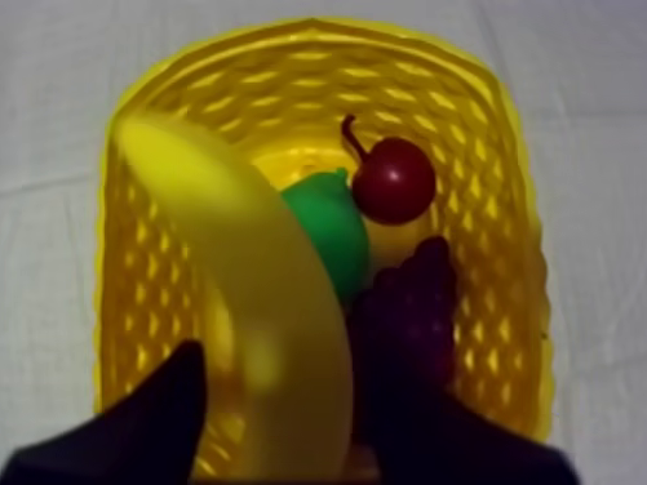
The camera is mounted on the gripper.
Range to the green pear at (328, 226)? That's 9.2 in.
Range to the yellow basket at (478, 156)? That's 9.3 in.
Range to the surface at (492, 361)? That's 8.6 in.
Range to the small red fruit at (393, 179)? That's 10.1 in.
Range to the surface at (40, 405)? That's 10.5 in.
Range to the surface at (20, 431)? That's 10.3 in.
